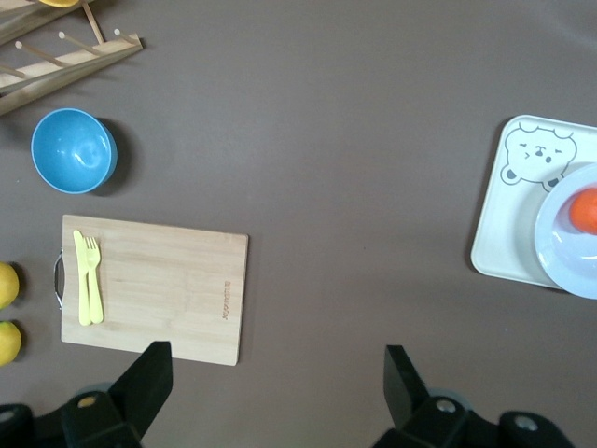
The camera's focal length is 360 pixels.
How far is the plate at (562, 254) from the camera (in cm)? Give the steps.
Real size ≈ 18.6 cm
Edges: (565, 177), (565, 289)
Size in pixels = 289 - 177 = 112 px
Distance from the camera = focal length · real size / size in pixels = 360 · 18.6 / 112 = 59.8 cm
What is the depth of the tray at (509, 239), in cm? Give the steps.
Real size ≈ 26.9 cm
Edges: (514, 280), (555, 121)
Size in pixels = √((555 - 514)² + (280 - 121)²) = 164 px
Distance from the camera = focal length · real size / size in pixels = 360 · 26.9 / 164 = 59.0 cm
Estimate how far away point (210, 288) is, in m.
0.634
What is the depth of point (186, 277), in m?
0.633
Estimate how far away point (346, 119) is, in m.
0.600
